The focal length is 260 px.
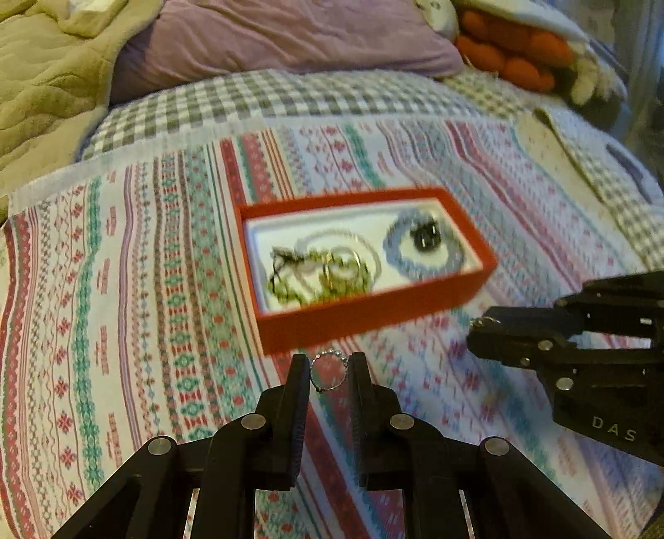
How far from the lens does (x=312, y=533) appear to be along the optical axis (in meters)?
0.123

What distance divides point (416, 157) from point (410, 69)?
34.4 cm

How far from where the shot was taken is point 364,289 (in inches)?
7.66

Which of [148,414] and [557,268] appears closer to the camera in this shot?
[148,414]

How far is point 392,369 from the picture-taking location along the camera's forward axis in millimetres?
193

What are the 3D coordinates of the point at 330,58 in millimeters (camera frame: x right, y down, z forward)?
(-1, -419, 457)

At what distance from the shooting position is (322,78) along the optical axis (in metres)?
0.441

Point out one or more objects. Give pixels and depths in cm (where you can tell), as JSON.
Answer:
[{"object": "thin silver ring", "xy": [329, 373]}, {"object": "red box", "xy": [357, 315], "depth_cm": 18.4}]

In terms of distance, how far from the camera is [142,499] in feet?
0.141

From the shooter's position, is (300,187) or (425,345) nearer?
(425,345)

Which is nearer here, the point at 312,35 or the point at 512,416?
the point at 512,416

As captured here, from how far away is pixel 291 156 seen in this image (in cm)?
29.3

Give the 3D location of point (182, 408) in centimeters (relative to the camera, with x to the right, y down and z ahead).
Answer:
(-9.5, 8.4, 16.0)

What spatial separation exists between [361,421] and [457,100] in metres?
0.553

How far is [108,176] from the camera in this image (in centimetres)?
27.7

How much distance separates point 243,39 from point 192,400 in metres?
0.601

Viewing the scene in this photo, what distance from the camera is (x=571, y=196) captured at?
1.129ft

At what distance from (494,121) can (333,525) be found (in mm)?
544
